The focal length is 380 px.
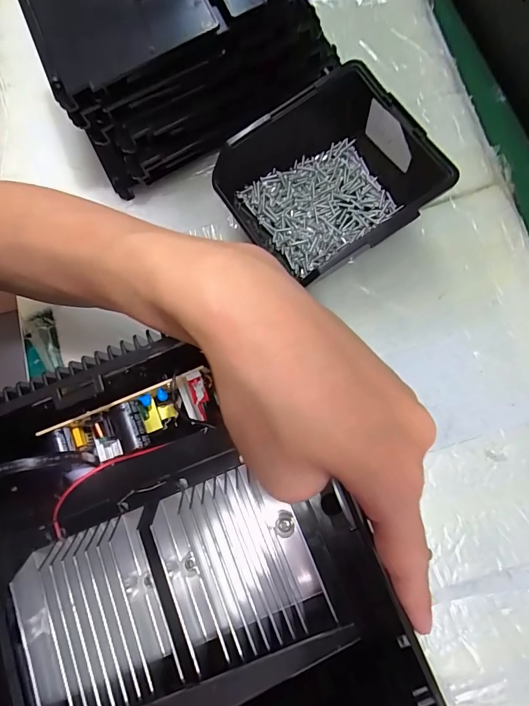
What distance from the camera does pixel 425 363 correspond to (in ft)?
0.95

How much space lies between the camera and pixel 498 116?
0.33 meters

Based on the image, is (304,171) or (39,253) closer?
(39,253)

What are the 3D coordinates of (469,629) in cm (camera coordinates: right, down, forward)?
(13.9, 18.9, 25.8)

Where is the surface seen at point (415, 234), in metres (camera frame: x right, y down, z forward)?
(0.121, -0.095, 0.304)

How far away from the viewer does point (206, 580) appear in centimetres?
19.1

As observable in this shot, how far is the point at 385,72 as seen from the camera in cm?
33.4

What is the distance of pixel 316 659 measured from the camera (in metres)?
0.16

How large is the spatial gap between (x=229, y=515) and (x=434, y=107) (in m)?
0.36

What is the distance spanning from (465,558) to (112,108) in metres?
0.41

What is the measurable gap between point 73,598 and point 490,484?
0.885 ft

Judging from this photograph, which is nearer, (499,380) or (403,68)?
(499,380)

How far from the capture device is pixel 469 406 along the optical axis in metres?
0.28

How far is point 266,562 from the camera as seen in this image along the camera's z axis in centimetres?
19.2

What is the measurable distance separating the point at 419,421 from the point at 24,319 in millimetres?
336

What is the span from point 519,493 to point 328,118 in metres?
0.31

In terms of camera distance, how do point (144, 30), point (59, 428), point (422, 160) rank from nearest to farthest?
point (59, 428), point (422, 160), point (144, 30)

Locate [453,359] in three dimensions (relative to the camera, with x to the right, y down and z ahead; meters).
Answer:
(0.144, 0.005, 0.288)

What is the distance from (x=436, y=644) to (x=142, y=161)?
412mm

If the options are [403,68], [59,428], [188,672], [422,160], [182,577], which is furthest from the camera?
[403,68]

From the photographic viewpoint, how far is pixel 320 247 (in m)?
0.29

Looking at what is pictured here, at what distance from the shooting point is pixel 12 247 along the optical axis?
19.3 cm

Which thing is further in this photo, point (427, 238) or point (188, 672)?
point (427, 238)
